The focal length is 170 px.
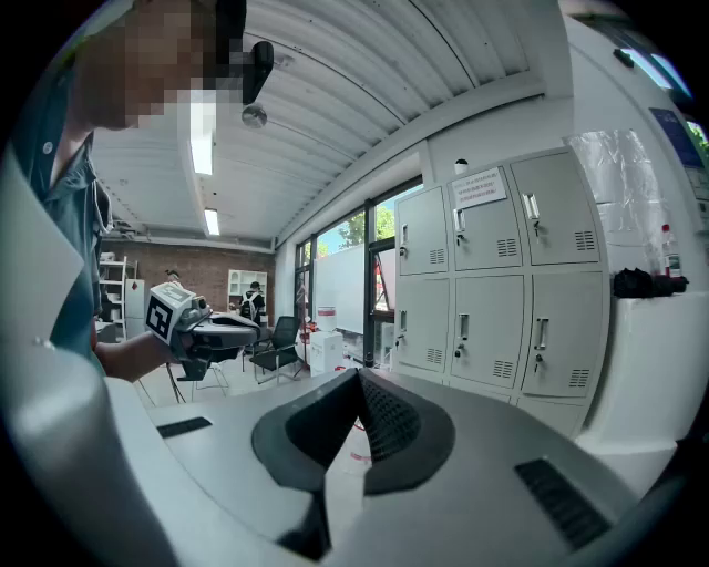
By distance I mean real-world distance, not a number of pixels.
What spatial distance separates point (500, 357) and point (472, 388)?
179mm

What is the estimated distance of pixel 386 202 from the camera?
212.9cm

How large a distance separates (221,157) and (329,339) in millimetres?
2681

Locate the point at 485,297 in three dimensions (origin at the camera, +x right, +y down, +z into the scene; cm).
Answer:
(50.3, 4.9, 55.8)

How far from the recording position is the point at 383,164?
1637 mm

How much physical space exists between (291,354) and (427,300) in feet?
7.01

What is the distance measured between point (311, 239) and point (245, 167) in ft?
6.64

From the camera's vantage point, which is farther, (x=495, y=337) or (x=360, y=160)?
(x=360, y=160)

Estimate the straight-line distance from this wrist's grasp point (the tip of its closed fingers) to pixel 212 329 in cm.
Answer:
24.1

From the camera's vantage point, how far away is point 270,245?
4.53 metres

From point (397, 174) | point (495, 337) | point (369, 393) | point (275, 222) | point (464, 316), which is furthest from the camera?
point (275, 222)

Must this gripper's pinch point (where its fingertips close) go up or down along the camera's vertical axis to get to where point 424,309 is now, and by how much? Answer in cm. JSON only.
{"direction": "down", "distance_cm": 6.6}

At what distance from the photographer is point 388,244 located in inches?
75.14

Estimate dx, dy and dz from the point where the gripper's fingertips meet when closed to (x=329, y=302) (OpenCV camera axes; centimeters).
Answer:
(-31.5, 16.4, 186.4)

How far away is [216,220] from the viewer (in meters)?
2.43

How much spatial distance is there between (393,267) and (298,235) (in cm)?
253.9

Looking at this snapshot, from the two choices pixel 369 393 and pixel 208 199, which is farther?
pixel 208 199

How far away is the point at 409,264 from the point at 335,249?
230.2 centimetres

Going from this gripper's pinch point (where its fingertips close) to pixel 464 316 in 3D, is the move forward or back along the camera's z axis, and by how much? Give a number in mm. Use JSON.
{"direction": "forward", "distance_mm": 511}

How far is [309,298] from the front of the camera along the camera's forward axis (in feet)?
11.71

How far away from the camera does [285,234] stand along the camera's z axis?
13.015ft

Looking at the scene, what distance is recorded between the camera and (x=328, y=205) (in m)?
2.52

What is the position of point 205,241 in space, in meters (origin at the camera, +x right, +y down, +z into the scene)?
(-3.991, -1.132, 3.469)

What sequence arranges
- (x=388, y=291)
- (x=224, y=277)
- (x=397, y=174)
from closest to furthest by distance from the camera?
(x=397, y=174), (x=388, y=291), (x=224, y=277)

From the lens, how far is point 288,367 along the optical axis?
2710 mm

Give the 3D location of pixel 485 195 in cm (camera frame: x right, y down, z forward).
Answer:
(54.0, -37.4, 54.9)

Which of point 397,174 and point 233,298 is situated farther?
point 233,298
